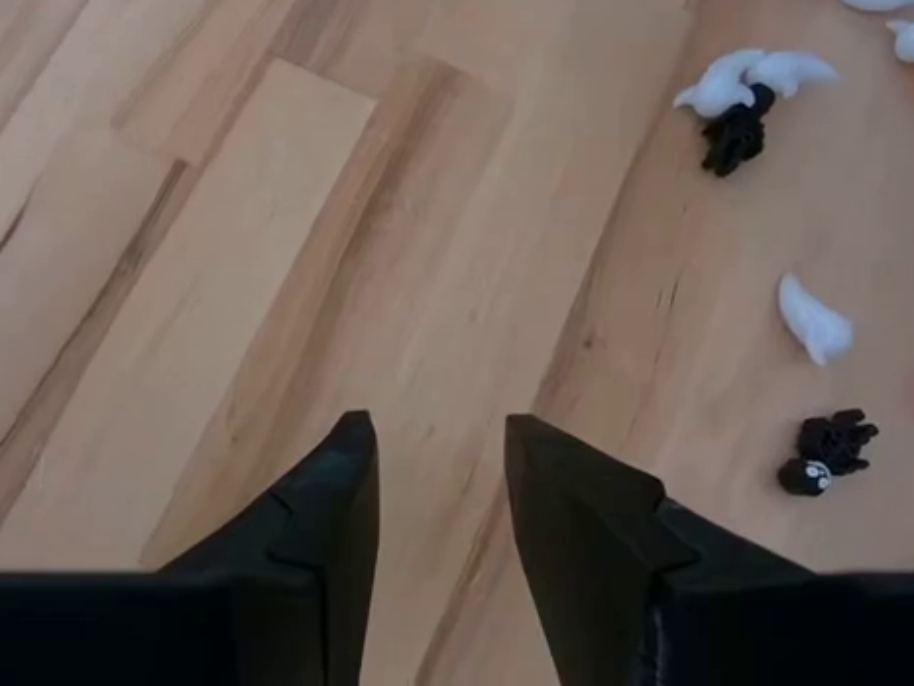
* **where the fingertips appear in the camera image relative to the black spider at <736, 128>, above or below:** below
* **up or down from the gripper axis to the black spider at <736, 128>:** up
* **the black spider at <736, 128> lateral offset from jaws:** 11 centimeters right
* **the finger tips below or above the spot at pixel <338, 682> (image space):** above
